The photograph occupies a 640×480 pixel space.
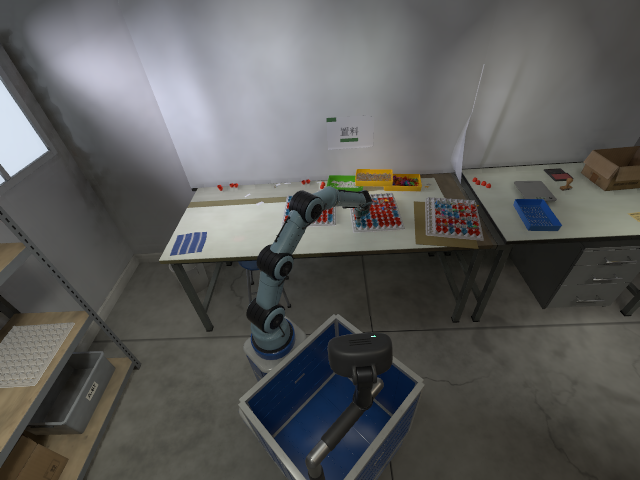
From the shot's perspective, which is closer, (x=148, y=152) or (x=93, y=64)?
(x=93, y=64)

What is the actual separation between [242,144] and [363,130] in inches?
31.14

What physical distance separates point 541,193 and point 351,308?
141.1 cm

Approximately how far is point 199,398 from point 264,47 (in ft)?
6.734

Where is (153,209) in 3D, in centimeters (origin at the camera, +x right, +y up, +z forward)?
(-129.9, 23.8, 249.5)

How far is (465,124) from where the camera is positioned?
2005mm

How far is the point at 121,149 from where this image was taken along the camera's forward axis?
216.4 cm

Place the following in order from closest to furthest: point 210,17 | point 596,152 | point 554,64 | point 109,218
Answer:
1. point 210,17
2. point 554,64
3. point 596,152
4. point 109,218

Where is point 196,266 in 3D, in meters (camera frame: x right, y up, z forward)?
(-0.928, -0.199, 2.404)

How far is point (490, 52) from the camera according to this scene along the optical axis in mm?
1744

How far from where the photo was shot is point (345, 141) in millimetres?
2084

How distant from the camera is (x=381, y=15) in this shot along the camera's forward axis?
163.6cm

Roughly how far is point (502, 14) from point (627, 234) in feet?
4.237

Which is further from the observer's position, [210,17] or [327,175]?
[327,175]

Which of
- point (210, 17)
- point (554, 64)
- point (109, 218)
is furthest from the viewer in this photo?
point (109, 218)

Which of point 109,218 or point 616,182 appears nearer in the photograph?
point 616,182

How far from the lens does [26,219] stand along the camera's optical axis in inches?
72.89

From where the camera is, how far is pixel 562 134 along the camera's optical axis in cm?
204.7

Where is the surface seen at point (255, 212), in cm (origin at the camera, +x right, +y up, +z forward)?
(-41.1, 17.5, 204.0)

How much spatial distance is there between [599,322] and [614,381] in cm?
42.1

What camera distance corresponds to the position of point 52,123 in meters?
2.048

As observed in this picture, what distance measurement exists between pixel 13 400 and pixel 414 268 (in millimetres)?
2459

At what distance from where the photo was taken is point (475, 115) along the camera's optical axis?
1.970 metres
